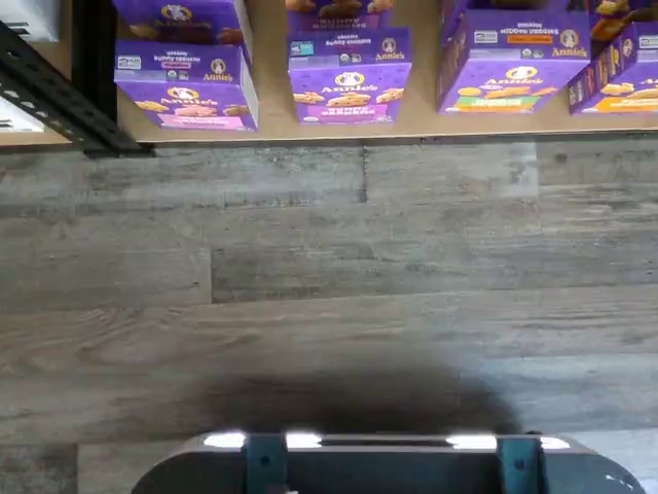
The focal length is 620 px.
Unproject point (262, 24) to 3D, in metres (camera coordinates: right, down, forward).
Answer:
(-0.108, -0.337, 0.899)

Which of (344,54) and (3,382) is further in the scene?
(3,382)

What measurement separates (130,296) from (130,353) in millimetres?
84

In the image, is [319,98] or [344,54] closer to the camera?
[344,54]

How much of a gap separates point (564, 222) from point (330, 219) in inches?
14.01

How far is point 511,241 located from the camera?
0.941 m

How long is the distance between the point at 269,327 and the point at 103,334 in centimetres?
24.7

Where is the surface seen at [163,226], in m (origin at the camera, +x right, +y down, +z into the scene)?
(-0.264, -0.048, 0.943)

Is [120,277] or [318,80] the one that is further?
[120,277]

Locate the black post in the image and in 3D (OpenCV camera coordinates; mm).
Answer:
[61, 97], at (-308, -179, 696)

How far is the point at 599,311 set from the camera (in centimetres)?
93.3

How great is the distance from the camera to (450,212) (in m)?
0.945

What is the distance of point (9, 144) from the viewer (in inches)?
35.26

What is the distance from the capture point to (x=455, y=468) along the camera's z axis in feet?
1.933

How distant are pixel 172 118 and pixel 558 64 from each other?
1.585 feet

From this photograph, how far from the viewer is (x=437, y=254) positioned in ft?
3.079

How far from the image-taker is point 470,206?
37.26 inches

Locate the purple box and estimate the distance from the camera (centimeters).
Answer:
[184, 91], 70.8 centimeters

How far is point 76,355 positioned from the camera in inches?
36.40
